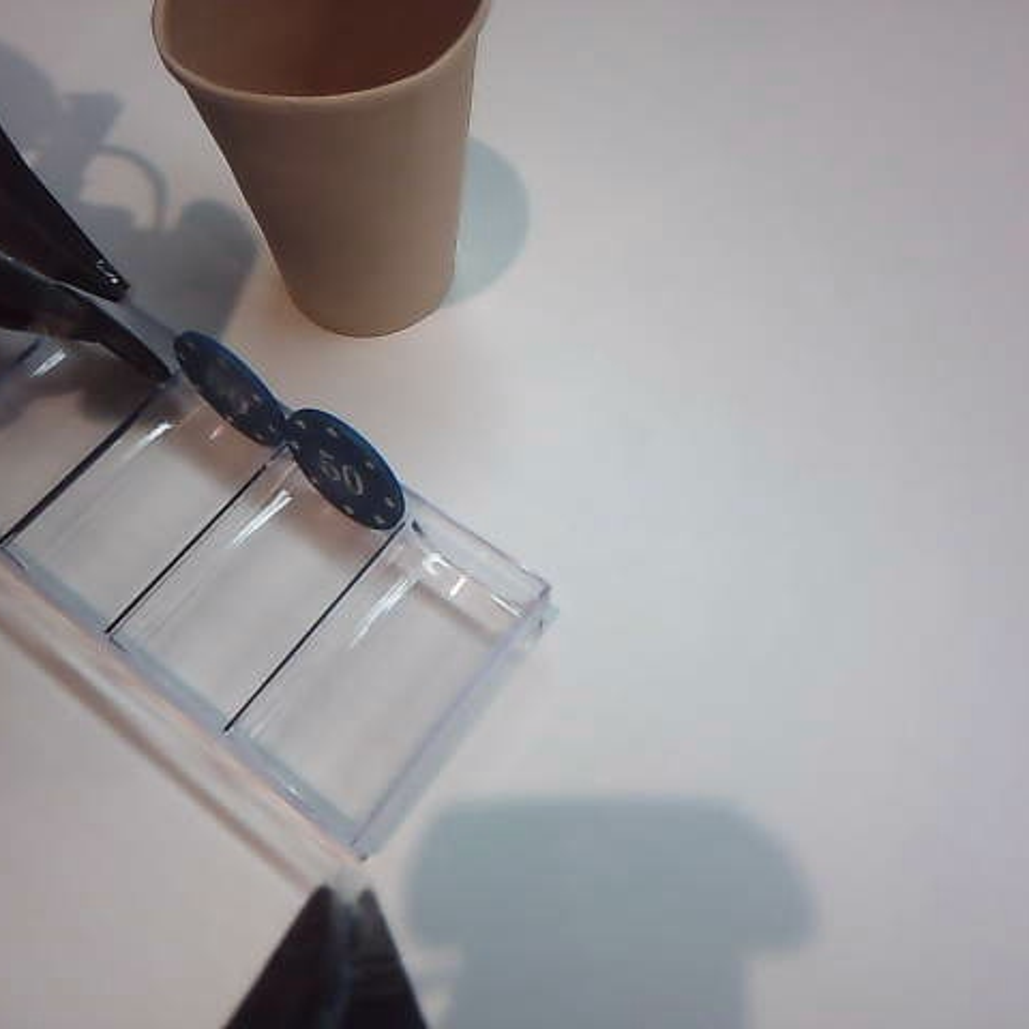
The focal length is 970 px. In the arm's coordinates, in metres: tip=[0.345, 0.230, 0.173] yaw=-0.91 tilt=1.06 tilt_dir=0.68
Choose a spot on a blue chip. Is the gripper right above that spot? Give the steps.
Blue chip: at (333, 455)
Spot straight below the gripper: (421, 985)
Error right in the picture ≈ -0.024 m
Error up in the picture ≈ 0.115 m
Picture right, in the arm's axes = (cos(yaw), sin(yaw)) = (cos(-0.91), sin(-0.91)) = (0.614, -0.790)
Picture up, in the arm's axes = (-sin(yaw), cos(yaw)) = (0.790, 0.614)
Move = error right · picture right + error up · picture up = -0.024 · (0.614, -0.790) + 0.115 · (0.790, 0.614) = (0.076, 0.090) m
Goal = tip + move = (0.345, 0.230) + (0.076, 0.090) = (0.421, 0.320) m
Length of the move = √(0.076² + 0.090²) = 0.118 m
Lined up (within 0.02 m)? 0.118 ≥ 0.02, so no
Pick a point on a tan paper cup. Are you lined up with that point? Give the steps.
Tan paper cup: at (333, 101)
Spot straight below the gripper: (421, 985)
Error right in the picture ≈ -0.017 m
Error up in the picture ≈ 0.159 m
Picture right, in the arm's axes = (cos(yaw), sin(yaw)) = (cos(-0.91), sin(-0.91)) = (0.614, -0.790)
Picture up, in the arm's axes = (-sin(yaw), cos(yaw)) = (0.790, 0.614)
Move = error right · picture right + error up · picture up = -0.017 · (0.614, -0.790) + 0.159 · (0.790, 0.614) = (0.115, 0.111) m
Goal = tip + move = (0.345, 0.230) + (0.115, 0.111) = (0.460, 0.341) m
Length of the move = √(0.115² + 0.111²) = 0.160 m
Lined up (within 0.02 m)? 0.160 ≥ 0.02, so no
